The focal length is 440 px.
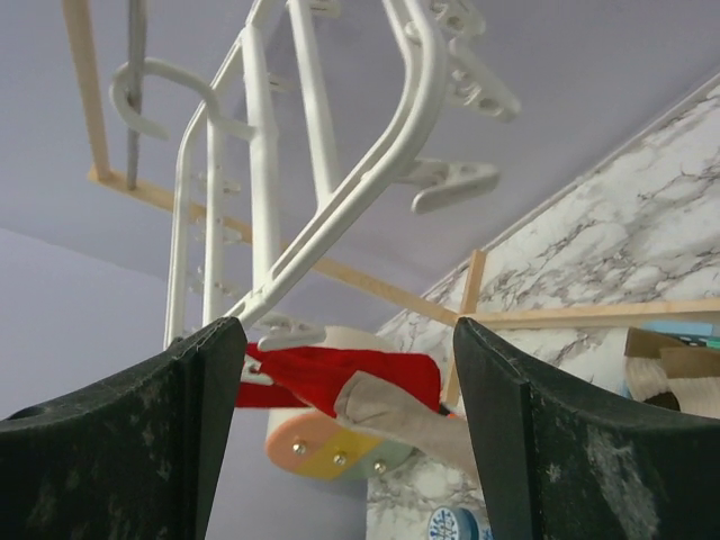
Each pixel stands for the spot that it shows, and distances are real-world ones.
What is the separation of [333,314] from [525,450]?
36.88 inches

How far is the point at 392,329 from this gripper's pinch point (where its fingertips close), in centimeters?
85.3

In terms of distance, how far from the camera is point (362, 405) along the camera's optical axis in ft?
1.258

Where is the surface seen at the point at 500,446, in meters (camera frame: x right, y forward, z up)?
(0.031, 0.100, -0.040)

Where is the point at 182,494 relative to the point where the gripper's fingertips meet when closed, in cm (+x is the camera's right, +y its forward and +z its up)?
(-3.6, -4.9, -3.1)

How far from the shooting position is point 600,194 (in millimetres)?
619

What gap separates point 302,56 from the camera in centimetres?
31.0

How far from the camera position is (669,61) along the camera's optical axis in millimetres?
528

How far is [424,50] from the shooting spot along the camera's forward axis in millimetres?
193

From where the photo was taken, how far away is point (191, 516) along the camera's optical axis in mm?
104

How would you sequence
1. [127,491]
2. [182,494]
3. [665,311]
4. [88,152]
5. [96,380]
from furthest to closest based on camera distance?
1. [96,380]
2. [88,152]
3. [665,311]
4. [182,494]
5. [127,491]

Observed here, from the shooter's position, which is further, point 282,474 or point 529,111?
point 282,474

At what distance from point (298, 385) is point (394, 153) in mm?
255

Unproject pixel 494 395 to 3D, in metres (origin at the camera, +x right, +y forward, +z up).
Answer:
(0.031, 0.105, -0.029)

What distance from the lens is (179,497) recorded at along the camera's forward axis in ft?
0.322

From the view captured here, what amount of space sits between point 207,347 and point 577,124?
0.631m

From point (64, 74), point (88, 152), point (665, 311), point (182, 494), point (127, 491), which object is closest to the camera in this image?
point (127, 491)

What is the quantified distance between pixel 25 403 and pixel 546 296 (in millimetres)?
817

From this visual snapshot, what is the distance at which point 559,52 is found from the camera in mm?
525

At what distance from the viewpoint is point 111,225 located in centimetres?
78.4

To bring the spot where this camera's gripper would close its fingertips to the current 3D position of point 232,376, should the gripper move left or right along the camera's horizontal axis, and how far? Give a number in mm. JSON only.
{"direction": "left", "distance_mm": 35}

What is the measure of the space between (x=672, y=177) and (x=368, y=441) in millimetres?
560

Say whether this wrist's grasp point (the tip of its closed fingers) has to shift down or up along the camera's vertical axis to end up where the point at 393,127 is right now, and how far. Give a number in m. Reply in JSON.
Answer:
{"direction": "up", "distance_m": 0.087}

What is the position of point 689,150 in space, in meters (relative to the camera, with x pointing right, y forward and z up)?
(0.394, 0.527, 0.149)

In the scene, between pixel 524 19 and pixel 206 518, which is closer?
pixel 206 518

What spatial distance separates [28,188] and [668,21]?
931mm

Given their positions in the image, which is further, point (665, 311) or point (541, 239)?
point (541, 239)
